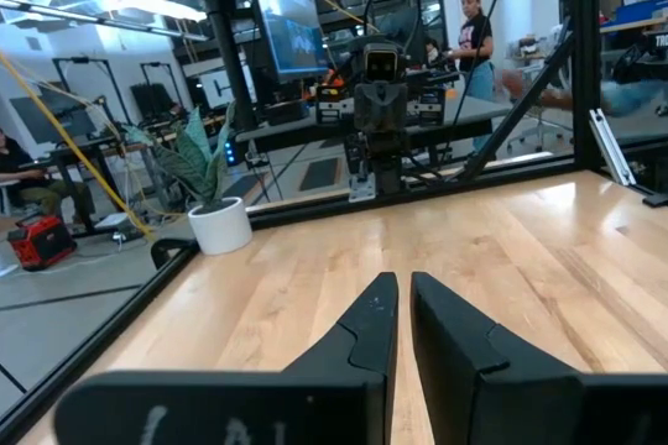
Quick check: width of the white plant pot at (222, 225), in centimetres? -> 9.6 cm
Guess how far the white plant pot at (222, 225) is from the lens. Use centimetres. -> 69.3 cm
